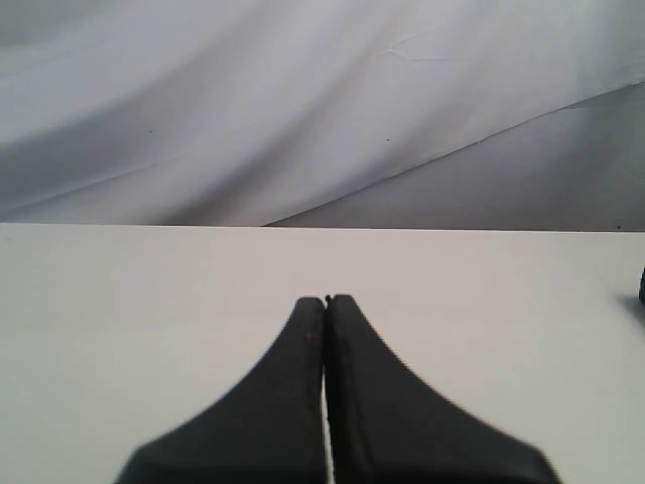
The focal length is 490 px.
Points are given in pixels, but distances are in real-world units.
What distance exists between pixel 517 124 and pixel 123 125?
727 millimetres

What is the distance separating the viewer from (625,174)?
101.1 centimetres

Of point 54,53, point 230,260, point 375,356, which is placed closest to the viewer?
point 375,356

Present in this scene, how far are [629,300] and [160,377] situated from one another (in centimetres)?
50.0

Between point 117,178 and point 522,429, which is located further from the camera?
point 117,178

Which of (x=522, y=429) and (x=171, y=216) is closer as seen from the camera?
(x=522, y=429)

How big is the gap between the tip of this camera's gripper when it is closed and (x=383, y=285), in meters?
0.47

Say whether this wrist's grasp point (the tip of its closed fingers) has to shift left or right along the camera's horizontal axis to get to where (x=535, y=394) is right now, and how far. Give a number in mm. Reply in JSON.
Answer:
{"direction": "right", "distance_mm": 178}

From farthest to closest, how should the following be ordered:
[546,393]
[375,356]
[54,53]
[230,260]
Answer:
[54,53] > [230,260] > [546,393] > [375,356]

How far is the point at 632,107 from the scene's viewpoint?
3.110 ft

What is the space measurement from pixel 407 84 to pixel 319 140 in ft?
0.62

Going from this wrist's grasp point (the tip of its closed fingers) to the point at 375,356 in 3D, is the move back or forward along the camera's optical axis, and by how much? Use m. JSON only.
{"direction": "back", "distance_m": 0.033}

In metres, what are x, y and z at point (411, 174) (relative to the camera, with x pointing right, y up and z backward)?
(0.178, 0.087, -0.969)

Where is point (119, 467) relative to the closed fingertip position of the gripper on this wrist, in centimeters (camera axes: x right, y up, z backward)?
(-14.1, -13.9, -22.7)

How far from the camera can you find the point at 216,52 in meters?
0.85

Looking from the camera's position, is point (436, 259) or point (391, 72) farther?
point (391, 72)

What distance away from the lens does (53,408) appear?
396 millimetres

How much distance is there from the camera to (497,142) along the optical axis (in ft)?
3.16

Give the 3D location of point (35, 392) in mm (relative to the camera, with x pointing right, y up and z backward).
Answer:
(-234, -142, -412)

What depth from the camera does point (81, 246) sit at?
65.6 centimetres

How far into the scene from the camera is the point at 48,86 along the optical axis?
857 mm

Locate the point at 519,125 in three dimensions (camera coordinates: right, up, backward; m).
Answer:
(0.379, 0.180, -0.953)

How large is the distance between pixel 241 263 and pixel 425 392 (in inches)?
22.06

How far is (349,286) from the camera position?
1.896 feet

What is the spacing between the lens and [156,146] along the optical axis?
0.90 m

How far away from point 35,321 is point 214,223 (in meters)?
0.48

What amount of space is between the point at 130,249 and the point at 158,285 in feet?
0.36
